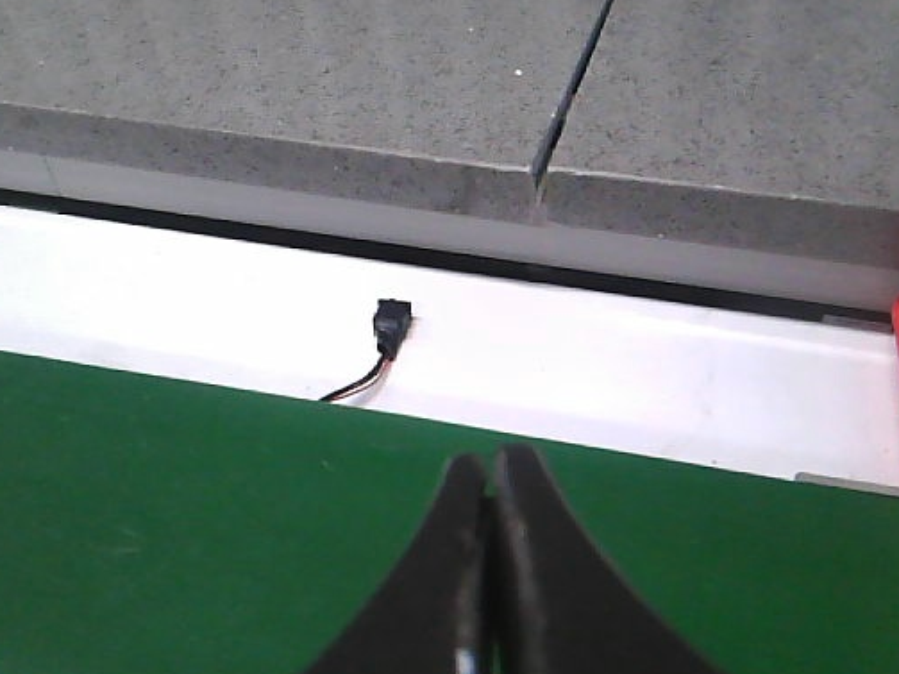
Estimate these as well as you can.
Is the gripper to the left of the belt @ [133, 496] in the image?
No

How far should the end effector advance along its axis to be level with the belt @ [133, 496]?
0.220m

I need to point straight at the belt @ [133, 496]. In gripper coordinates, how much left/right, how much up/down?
Left by 0.153m / down by 0.146m

